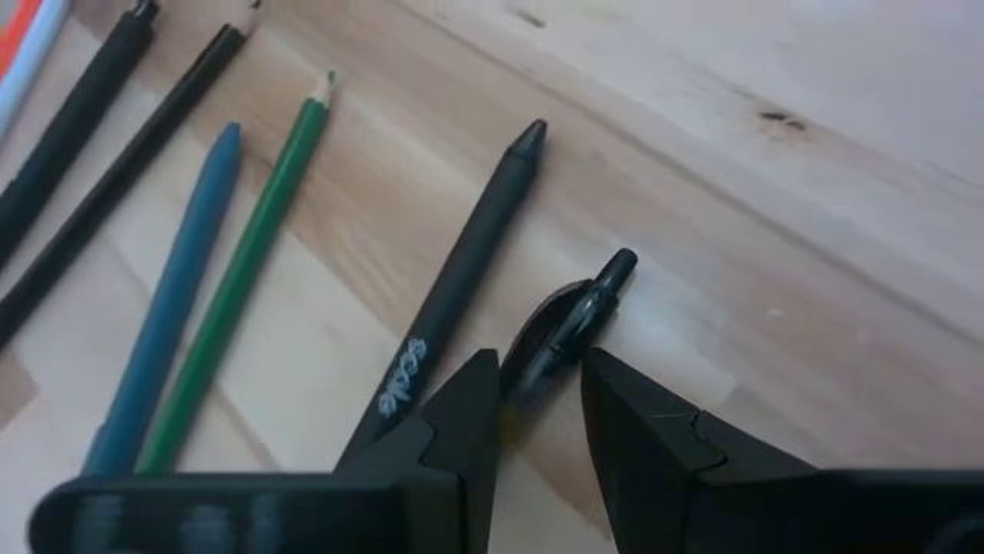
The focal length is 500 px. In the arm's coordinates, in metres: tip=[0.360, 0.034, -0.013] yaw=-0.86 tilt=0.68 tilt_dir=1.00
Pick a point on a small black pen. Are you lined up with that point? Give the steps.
Small black pen: at (568, 333)
Where the gripper would land if lowered vertically: (542, 364)
Offset right in the image ~ 0.006 m
Offset up in the image ~ 0.007 m
Image right, in the arm's axes = (cos(yaw), sin(yaw)) = (cos(-0.86), sin(-0.86)) = (0.652, -0.758)
Image up, in the arm's axes = (-sin(yaw), cos(yaw)) = (0.758, 0.652)
Move = offset right * image right + offset up * image up = 0.006 * (0.652, -0.758) + 0.007 * (0.758, 0.652) = (0.009, 0.000) m
Goal = tip + move = (0.360, 0.034) + (0.009, 0.000) = (0.369, 0.034) m
Distance to move = sqrt(0.009**2 + 0.000**2) = 0.009 m
Lined up (within 0.02 m)? 0.009 < 0.02, so yes
